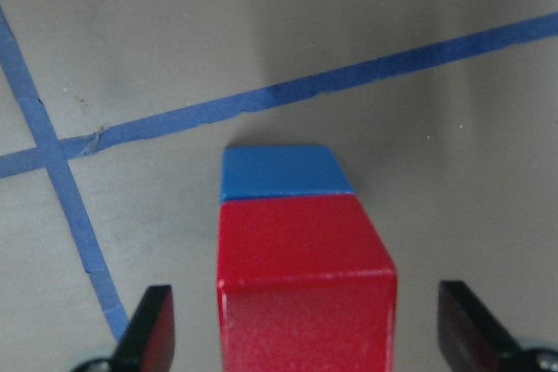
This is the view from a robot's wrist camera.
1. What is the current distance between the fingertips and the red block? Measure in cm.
It's 3.5 centimeters.
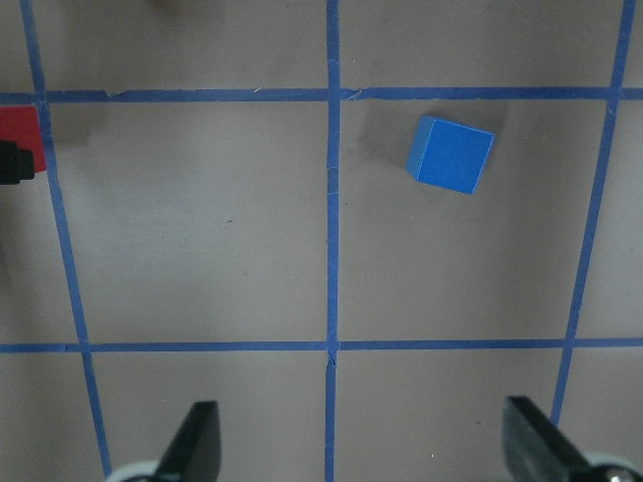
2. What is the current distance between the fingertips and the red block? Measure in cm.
It's 33.0 centimeters.
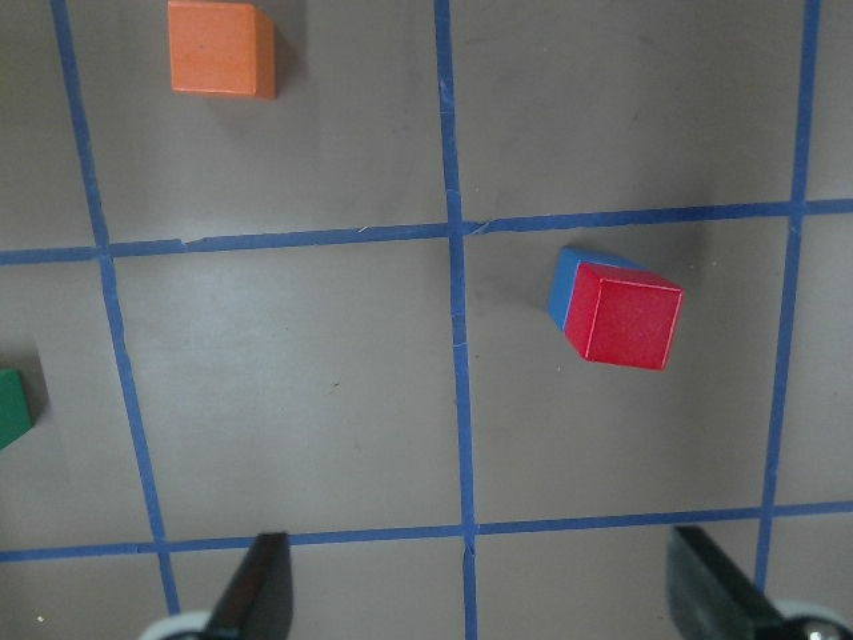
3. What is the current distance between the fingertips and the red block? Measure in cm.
It's 21.8 centimeters.
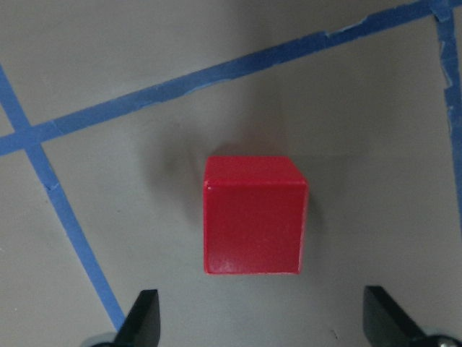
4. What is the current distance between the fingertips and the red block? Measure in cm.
It's 4.8 centimeters.
